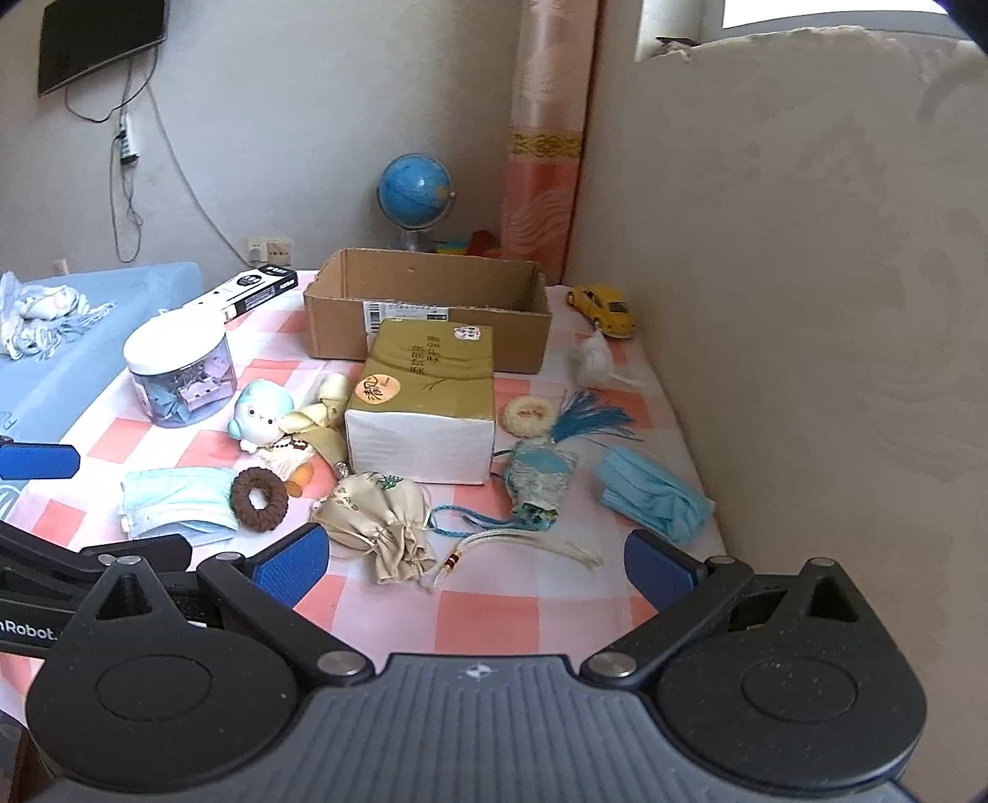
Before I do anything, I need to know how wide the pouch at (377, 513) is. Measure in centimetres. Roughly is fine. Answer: 5 cm
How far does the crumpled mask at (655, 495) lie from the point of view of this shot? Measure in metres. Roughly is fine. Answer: 0.29 m
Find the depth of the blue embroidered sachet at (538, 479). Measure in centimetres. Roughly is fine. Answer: 29 cm
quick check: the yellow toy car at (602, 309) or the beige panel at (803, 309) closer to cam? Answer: the beige panel
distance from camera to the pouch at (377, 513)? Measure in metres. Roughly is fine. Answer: 0.25 m
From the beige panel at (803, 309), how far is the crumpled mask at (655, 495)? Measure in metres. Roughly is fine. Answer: 0.16 m
